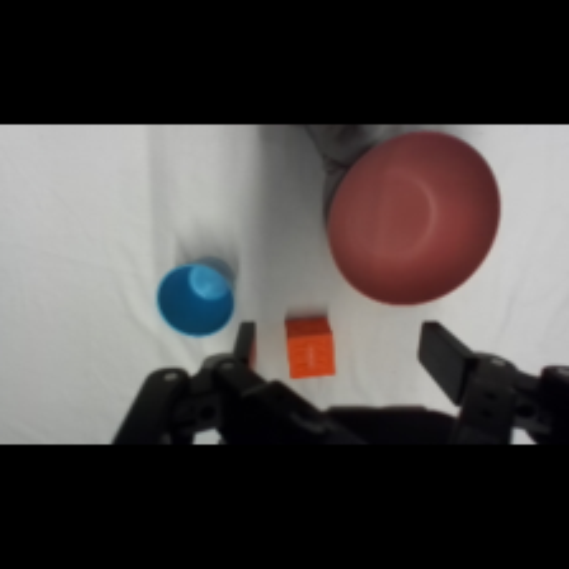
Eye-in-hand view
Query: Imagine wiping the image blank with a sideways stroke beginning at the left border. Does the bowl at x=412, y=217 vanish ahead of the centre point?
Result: no
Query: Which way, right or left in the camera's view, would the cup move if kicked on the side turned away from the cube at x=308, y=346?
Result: right
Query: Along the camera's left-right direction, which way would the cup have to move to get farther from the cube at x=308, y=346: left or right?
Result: left
